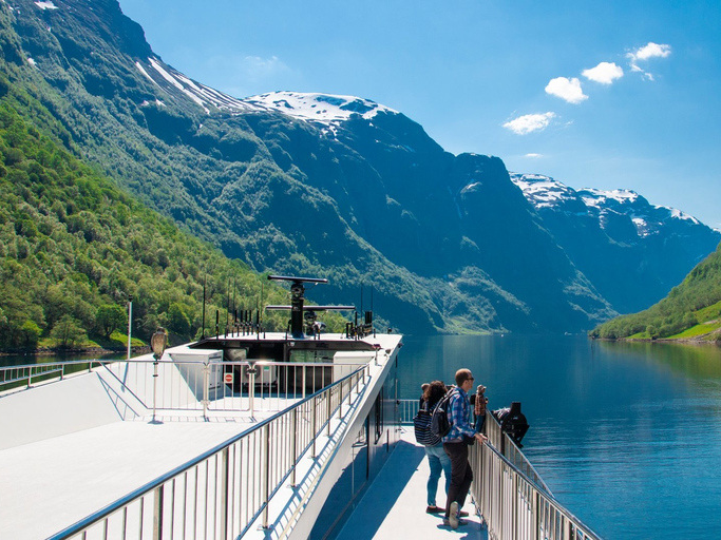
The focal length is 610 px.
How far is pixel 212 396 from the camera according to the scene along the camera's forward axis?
14.6 metres

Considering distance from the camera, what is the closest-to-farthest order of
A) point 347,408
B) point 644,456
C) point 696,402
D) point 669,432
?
point 347,408, point 644,456, point 669,432, point 696,402

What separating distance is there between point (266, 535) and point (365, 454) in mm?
7085

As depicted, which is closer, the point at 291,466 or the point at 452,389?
the point at 291,466

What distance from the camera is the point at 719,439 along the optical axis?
38.1m

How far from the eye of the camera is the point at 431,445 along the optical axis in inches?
336

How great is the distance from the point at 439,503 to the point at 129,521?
687 cm

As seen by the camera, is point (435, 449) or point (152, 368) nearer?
point (435, 449)

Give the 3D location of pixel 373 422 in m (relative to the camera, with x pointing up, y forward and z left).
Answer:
(-3.30, 13.18, -0.27)

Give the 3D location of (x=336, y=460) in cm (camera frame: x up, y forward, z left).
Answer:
(-251, 802, 32)

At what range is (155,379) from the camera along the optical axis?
12.3 metres

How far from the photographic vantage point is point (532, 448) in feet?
122

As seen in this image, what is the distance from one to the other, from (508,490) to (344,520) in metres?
4.19

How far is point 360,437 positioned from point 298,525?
218 inches

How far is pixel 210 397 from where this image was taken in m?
14.5

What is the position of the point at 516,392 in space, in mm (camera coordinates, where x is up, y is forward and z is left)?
(-12700, 62681, -16062)

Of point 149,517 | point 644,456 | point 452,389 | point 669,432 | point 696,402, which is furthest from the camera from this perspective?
point 696,402

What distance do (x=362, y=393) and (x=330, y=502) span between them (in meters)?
2.08

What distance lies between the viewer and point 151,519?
6.19 m

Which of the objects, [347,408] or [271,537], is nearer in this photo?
[271,537]

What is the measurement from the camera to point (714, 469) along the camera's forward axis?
101ft

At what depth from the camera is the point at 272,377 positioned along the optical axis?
1550cm

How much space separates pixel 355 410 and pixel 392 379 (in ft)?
23.0
